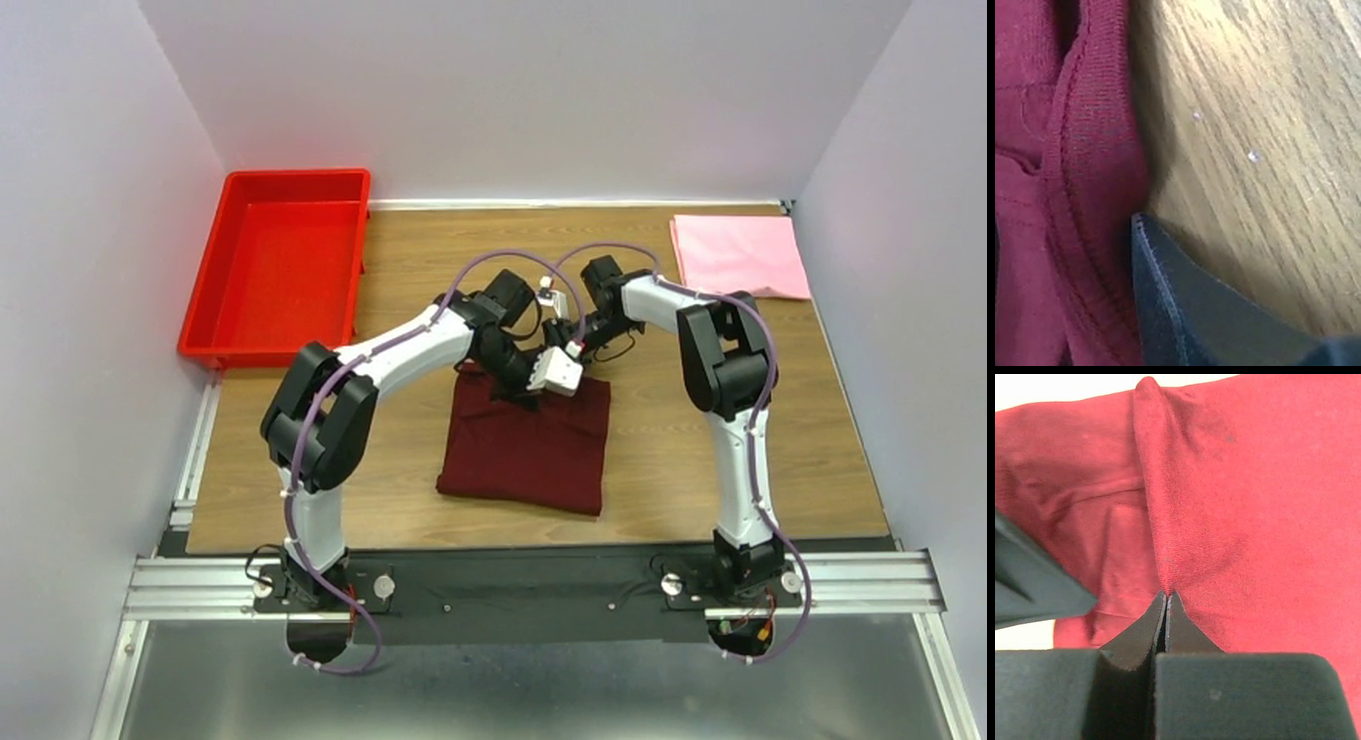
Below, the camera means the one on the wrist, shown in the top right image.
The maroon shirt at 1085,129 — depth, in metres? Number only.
0.139
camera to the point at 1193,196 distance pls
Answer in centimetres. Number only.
13.8
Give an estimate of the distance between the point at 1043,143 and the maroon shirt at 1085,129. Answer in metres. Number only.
0.027
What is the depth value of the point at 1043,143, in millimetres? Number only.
162
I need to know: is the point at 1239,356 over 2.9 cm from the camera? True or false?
True
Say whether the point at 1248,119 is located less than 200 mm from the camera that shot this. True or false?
True
